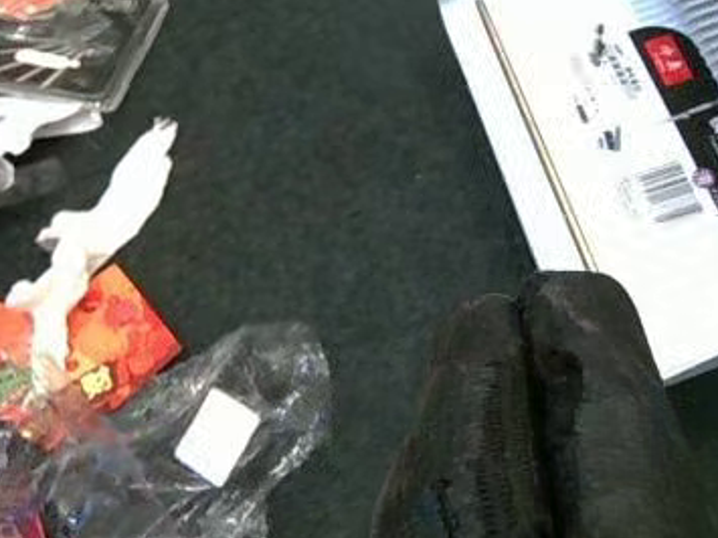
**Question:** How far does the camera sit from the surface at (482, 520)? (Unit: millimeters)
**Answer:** 63 millimeters.

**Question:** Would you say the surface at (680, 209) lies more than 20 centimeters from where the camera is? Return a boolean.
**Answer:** True

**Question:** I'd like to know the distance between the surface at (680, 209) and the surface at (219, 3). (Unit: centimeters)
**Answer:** 33.4 centimeters.

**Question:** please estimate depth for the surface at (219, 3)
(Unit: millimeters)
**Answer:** 540 millimeters.

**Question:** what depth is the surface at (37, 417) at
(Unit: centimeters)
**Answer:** 41.0 centimeters.

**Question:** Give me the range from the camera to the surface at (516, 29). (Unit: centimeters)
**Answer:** 41.6 centimeters.

